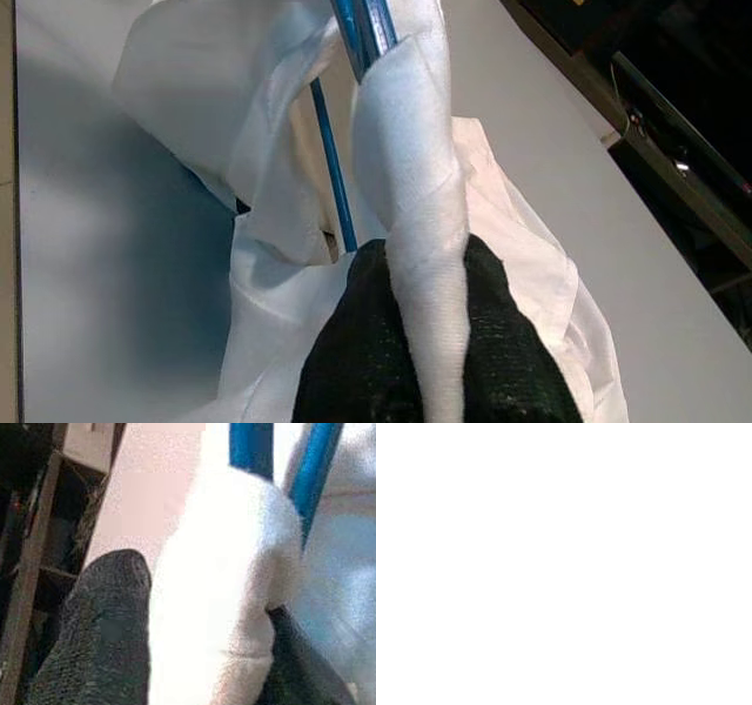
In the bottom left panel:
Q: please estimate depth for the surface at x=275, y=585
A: 2.5 inches
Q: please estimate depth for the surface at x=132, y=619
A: 2.7 inches
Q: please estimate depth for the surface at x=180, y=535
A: 2.5 inches
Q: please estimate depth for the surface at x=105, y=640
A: 2.5 inches
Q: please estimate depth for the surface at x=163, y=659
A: 2.3 inches
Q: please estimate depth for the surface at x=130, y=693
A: 2.4 inches
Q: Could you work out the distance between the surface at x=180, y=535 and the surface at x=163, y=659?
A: 0.6 inches
